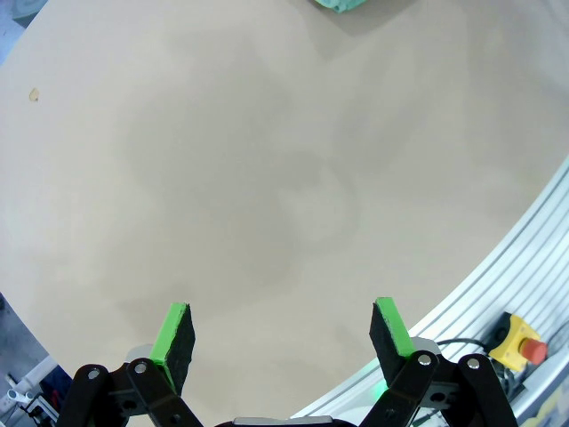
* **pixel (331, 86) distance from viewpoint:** 28.0 cm
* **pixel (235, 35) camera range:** 27.4 cm
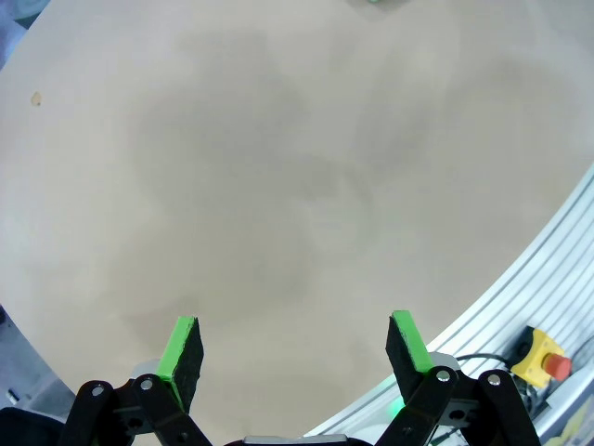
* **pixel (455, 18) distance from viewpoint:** 26.3 cm
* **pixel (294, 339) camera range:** 31.6 cm
